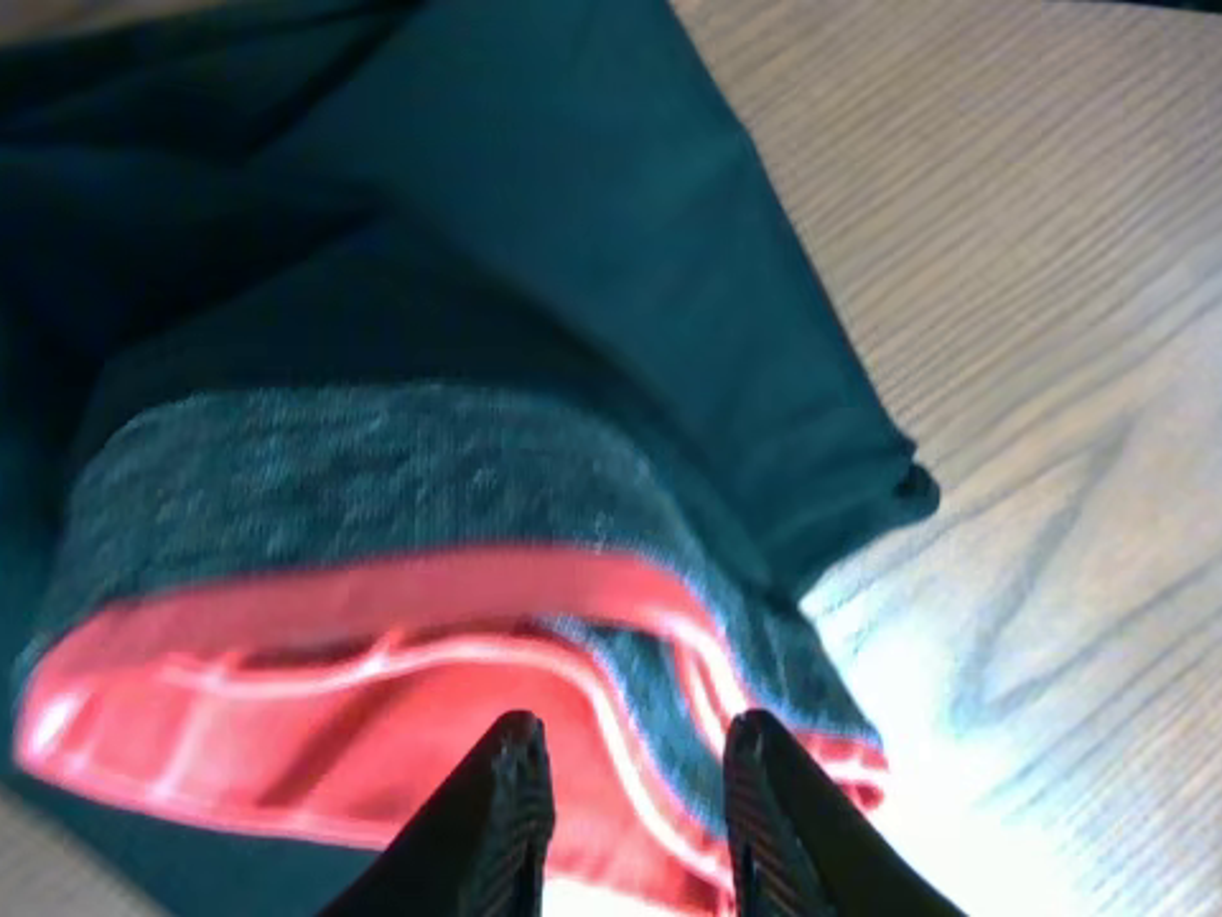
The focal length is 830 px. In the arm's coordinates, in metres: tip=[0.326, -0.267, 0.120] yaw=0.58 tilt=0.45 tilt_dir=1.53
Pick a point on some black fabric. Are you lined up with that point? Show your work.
Black fabric: at (82, 187)
Going straight down, the gripper lands at: (505, 545)
Gap right in the image ≈ -0.094 m
Gap up in the image ≈ 0.085 m
Image right, in the arm's axes = (cos(yaw), sin(yaw)) = (cos(0.58), sin(0.58)) = (0.836, 0.548)
Image up, in the arm's axes = (-sin(yaw), cos(yaw)) = (-0.548, 0.836)
Move = gap right × image right + gap up × image up = -0.094 × (0.836, 0.548) + 0.085 × (-0.548, 0.836) = (-0.125, 0.020) m
Target = tip + move = (0.326, -0.267) + (-0.125, 0.020) = (0.201, -0.247) m
Length of the move = √((-0.125)² + 0.020²) = 0.127 m
Lined up (within 0.02 m)? 0.127 ≥ 0.02, so no
